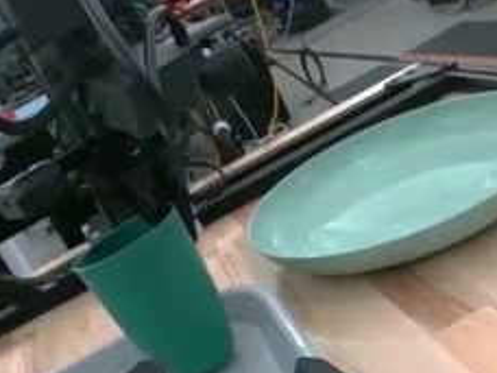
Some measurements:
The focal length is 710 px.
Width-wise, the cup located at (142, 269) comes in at 7.1 cm.
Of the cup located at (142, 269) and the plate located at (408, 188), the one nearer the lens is the cup.
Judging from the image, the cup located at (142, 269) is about 12.0 cm long.
